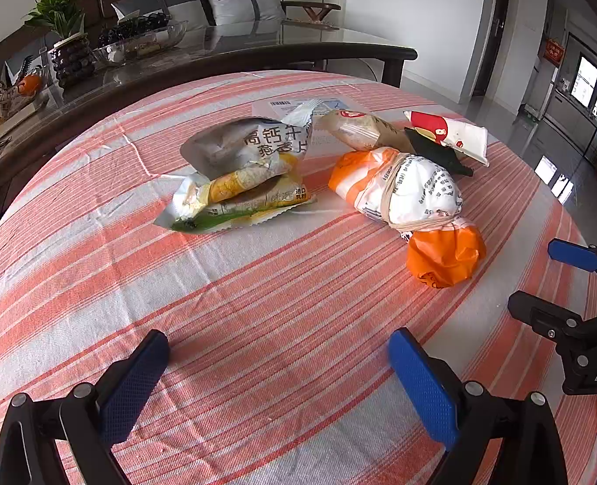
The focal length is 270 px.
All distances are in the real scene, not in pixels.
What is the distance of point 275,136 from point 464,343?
14.3cm

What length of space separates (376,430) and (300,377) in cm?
4.0

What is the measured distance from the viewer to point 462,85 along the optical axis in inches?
66.50

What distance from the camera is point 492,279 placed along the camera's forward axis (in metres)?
0.138

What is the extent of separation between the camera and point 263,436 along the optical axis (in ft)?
0.273

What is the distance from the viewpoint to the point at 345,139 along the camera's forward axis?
14.9cm

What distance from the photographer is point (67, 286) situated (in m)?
0.115

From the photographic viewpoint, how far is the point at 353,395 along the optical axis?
96 millimetres

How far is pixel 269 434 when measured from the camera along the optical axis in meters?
0.084

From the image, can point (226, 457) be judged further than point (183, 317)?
No

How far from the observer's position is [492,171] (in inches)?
8.93

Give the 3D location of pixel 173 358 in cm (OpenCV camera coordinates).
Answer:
(-5.4, 5.0, 10.0)

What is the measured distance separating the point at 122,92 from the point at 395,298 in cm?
41.3

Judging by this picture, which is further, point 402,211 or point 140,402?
point 402,211

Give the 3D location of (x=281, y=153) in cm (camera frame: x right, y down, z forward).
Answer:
(-0.9, -4.7, 13.6)

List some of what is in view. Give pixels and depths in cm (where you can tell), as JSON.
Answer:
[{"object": "printed paper sheet", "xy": [281, 106], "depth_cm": 18.9}, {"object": "fruit bowl", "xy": [140, 42]}, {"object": "tan rice packet", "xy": [362, 132], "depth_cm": 14.0}, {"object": "dark glass-topped table", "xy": [235, 51]}, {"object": "orange-and-white striped tablecloth", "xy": [235, 300], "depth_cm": 12.1}, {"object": "potted plant", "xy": [61, 33]}]
